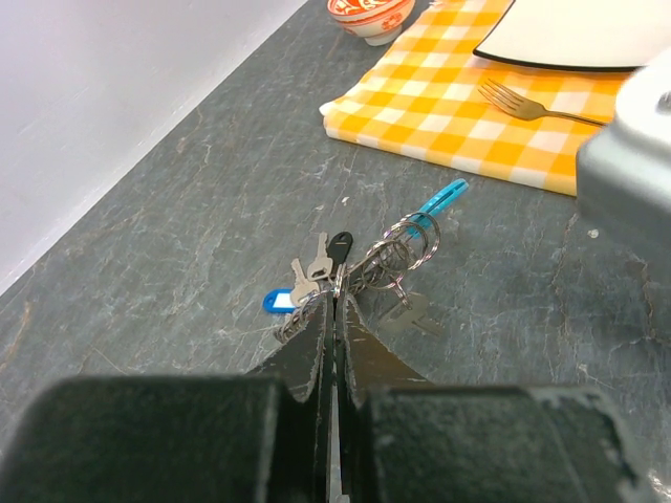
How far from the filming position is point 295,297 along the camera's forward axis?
1.108 feet

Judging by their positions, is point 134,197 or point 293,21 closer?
point 134,197

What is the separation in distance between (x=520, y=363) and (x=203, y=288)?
27.3 cm

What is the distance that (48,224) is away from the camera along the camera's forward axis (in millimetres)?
534

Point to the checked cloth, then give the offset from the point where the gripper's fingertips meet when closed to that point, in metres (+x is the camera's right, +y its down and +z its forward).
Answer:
(451, 115), offset (0.106, -0.149, 0.241)

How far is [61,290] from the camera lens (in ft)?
1.501

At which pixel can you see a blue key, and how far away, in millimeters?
(277, 302), 339 millimeters

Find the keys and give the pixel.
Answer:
(302, 293)

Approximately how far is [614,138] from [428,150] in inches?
11.16

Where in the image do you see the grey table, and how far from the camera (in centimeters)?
(189, 210), 46.1 centimeters

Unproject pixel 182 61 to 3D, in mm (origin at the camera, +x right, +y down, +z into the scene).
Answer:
(-235, -284, 604)

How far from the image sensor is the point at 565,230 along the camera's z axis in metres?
0.290

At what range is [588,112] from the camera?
0.337 m

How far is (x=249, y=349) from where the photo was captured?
326 millimetres

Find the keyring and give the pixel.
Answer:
[408, 243]

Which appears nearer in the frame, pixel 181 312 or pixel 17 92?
pixel 181 312

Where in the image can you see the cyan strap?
(442, 197)

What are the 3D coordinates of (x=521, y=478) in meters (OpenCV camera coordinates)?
(0.013, 0.016, 0.029)

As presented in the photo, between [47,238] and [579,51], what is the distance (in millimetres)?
639

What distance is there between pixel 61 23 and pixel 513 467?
641 mm

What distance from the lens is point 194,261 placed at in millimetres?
409

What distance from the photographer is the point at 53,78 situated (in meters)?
0.495
